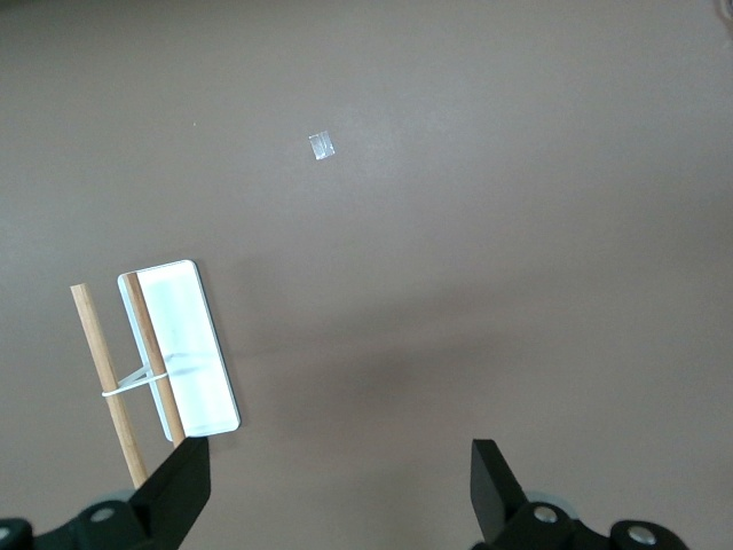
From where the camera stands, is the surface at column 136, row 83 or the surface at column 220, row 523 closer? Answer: The surface at column 136, row 83.
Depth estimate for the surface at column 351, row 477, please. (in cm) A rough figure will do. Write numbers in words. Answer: Sixty-one centimetres.
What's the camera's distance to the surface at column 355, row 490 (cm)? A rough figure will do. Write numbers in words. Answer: Sixty-one centimetres.
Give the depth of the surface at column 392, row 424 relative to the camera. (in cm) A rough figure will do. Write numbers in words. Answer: Sixty centimetres.
